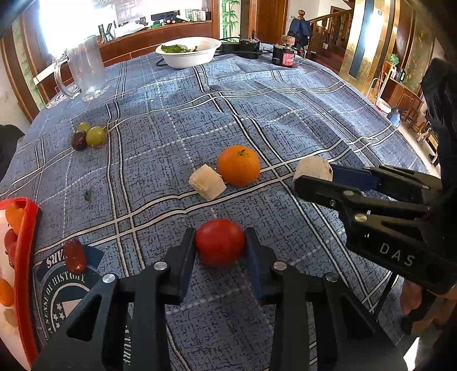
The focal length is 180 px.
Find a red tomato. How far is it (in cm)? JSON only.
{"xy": [220, 246], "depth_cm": 10.1}
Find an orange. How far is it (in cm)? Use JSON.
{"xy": [239, 165], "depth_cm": 13.8}
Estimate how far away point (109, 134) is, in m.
0.20
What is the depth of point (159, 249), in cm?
12.2
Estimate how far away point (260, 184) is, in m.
0.16
